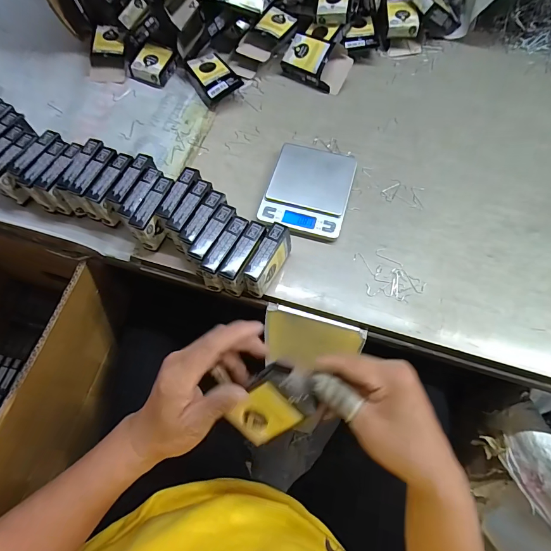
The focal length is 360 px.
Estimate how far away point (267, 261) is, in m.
0.386
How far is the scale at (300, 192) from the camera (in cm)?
46.0
